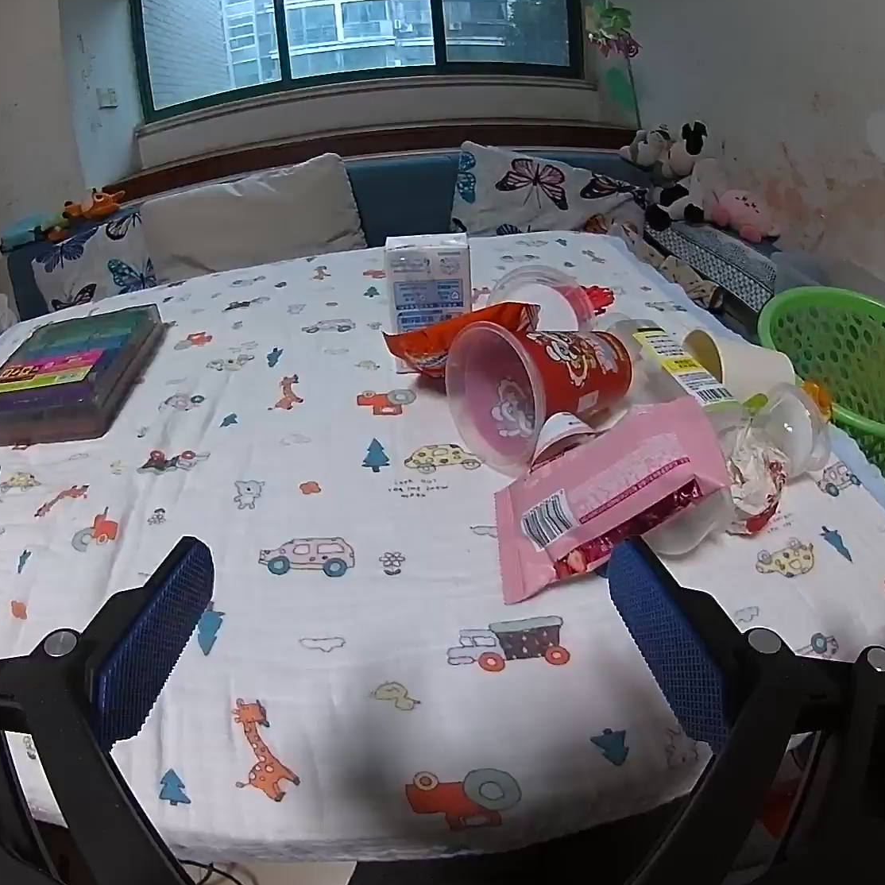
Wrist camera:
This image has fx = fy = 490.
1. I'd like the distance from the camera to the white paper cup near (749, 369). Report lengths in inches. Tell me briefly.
11.2 inches.
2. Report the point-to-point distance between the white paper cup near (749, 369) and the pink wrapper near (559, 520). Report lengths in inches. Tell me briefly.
Straight line: 7.8 inches.
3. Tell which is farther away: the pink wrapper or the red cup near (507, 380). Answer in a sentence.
It would be the red cup.
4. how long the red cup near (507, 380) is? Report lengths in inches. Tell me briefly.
Roughly 4.5 inches at its longest.
